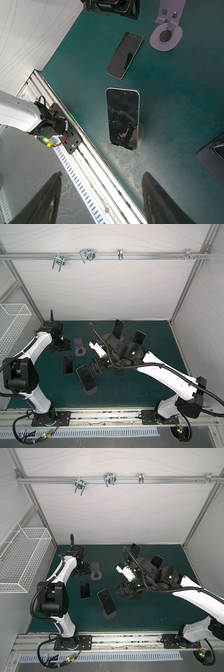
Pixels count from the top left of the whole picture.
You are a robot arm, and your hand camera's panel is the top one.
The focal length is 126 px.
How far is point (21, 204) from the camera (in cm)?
50.5
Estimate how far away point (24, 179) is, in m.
0.520
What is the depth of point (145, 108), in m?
0.369
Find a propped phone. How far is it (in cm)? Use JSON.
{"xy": [123, 118], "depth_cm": 27.5}
